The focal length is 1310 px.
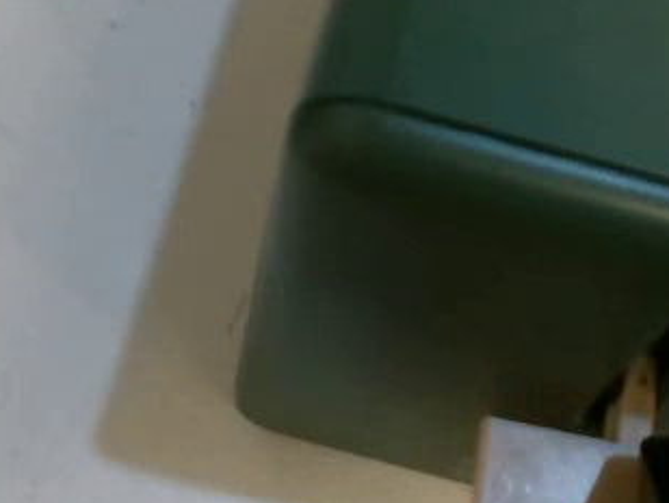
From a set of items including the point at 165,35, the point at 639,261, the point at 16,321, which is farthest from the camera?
the point at 165,35

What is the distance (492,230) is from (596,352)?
0.040 meters

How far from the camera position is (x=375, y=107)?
16.3 cm

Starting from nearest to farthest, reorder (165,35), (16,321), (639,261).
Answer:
(639,261), (16,321), (165,35)

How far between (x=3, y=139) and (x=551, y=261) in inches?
7.41

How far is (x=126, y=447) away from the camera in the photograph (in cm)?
30.0

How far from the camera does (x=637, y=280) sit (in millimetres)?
171

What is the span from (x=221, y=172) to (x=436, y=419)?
0.101 m

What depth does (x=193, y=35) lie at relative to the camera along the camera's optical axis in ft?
1.114

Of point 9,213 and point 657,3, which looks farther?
point 9,213

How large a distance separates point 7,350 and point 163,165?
0.189 feet

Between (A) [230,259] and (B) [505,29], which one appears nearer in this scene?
(B) [505,29]

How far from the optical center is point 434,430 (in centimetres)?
26.1

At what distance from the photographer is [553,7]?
0.167 m

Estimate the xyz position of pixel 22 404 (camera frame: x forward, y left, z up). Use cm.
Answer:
(30.1, 6.9, -3.4)

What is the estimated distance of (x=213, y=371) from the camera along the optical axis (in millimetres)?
308

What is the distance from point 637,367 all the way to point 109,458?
142 millimetres

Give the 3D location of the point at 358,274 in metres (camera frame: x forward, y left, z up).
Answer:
(0.193, -0.003, -0.003)

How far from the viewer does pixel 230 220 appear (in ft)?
1.057

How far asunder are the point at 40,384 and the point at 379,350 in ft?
0.359

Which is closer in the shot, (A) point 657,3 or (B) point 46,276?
(A) point 657,3

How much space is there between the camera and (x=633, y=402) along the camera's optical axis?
20.0 cm

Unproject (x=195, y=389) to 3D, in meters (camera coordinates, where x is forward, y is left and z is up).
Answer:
(0.306, 0.032, -0.032)
